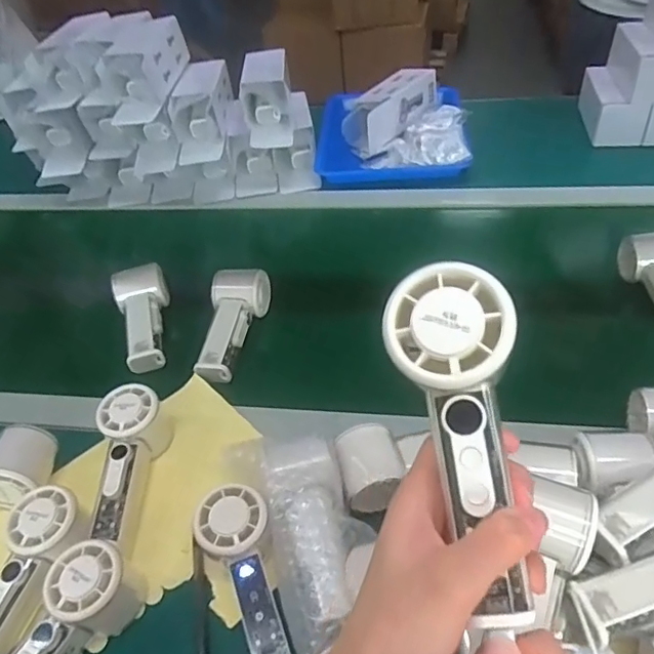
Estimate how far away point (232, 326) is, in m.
0.643
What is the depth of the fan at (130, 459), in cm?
52.9
